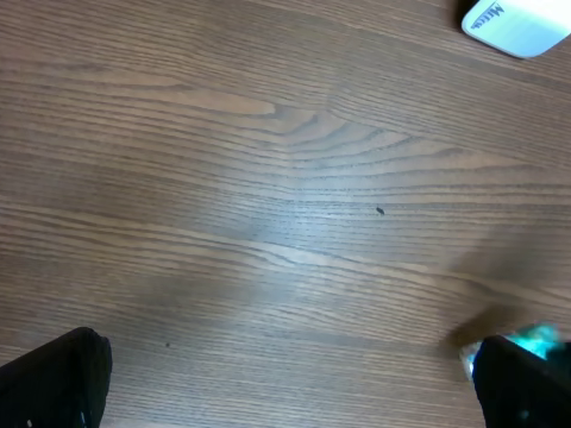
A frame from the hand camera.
- What move in the plane at right angles to the fingers makes the tool tip face the white barcode scanner head-on?
- Right: 208 mm, up: 74 mm.
- Give the along-axis distance from the fingertip plane to the white barcode scanner.
- Approx. 313 mm.
